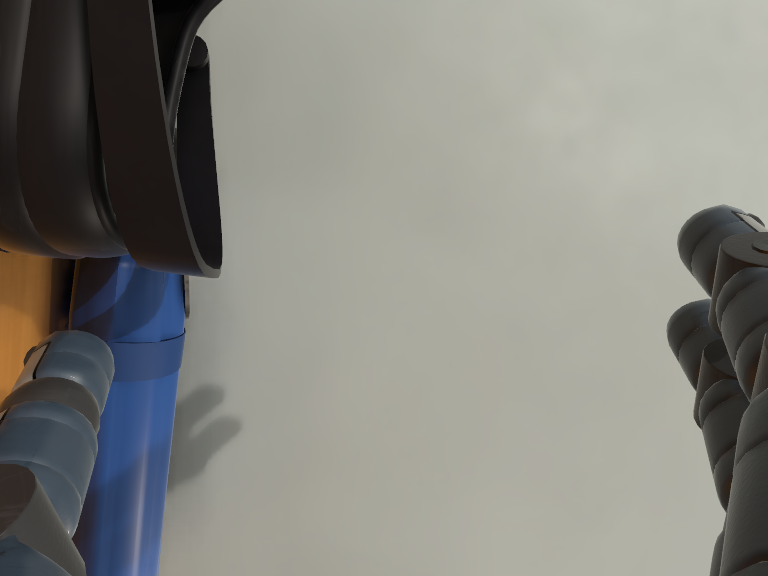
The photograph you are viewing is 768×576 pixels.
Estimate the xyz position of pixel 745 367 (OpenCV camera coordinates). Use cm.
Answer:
(5.2, 1.1, 7.7)

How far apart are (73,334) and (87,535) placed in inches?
6.98

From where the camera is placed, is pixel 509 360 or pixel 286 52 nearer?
pixel 286 52

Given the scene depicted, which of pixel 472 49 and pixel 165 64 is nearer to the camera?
pixel 165 64

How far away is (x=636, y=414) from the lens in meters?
0.372

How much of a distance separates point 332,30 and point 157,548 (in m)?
0.300

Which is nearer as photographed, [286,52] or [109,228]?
[109,228]

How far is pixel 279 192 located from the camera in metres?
0.320

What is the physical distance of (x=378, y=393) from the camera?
0.345 metres

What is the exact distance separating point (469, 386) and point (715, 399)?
10.15 inches

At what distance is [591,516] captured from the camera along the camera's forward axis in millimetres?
378

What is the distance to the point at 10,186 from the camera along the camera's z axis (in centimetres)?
13.0

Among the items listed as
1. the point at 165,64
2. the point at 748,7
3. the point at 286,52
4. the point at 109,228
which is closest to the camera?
the point at 109,228

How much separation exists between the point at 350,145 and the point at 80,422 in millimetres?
250

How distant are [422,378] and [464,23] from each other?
0.721 feet

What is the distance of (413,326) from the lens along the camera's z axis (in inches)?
13.46

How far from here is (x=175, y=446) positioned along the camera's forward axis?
332 mm

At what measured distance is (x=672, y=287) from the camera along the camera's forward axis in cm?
36.2

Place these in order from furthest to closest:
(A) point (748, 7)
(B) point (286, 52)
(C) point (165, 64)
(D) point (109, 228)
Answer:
(A) point (748, 7), (B) point (286, 52), (C) point (165, 64), (D) point (109, 228)

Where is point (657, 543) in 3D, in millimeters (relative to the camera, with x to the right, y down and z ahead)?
(198, 185, 388)

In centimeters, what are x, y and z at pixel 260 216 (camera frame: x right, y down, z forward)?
(-7.4, -4.3, 32.0)

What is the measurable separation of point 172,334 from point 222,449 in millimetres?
114

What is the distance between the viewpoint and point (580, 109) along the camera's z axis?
33.7 cm
